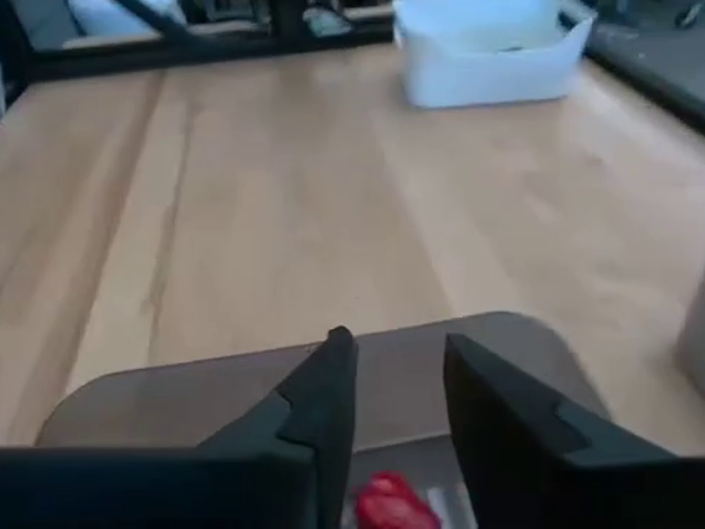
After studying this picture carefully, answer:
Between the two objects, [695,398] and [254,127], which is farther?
[254,127]

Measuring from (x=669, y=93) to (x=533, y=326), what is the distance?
0.432 meters

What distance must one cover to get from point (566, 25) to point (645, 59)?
2.564 meters

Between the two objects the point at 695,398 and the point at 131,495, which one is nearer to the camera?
the point at 131,495

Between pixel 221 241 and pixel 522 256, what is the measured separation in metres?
0.223

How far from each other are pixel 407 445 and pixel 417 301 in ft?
0.329

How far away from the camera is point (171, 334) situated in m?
0.301

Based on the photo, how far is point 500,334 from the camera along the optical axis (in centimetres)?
18.9

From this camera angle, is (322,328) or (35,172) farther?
(35,172)

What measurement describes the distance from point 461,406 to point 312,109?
1.613 feet

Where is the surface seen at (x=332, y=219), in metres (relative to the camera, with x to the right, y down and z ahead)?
(-0.016, -0.035, 0.380)

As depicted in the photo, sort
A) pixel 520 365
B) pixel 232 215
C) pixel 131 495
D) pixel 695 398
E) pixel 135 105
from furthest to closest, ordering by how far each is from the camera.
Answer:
1. pixel 135 105
2. pixel 232 215
3. pixel 695 398
4. pixel 520 365
5. pixel 131 495

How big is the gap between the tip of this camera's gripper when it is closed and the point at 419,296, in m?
0.205

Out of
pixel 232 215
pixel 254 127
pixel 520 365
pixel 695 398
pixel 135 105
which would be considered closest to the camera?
pixel 520 365

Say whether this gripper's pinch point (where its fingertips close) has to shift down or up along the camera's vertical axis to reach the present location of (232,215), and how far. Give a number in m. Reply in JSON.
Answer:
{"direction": "up", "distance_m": 0.059}

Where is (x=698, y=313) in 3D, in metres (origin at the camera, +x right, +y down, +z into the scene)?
(0.180, 0.026, 0.243)

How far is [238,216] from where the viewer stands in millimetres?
391

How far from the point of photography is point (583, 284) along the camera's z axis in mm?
311

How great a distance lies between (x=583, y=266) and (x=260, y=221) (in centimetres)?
24.2

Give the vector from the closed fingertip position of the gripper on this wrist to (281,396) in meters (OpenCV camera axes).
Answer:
(-0.023, 0.001, -0.036)

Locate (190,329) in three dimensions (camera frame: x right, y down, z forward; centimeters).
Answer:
(-10.2, 4.1, 30.2)

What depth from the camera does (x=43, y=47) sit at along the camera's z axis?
0.662m

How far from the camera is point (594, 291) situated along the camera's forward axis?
1.003 ft

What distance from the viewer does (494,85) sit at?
498 mm

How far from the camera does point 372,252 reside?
13.70 inches

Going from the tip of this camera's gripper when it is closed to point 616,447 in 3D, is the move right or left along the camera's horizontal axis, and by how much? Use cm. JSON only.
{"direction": "right", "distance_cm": 2.1}

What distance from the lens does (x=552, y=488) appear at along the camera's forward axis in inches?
2.35
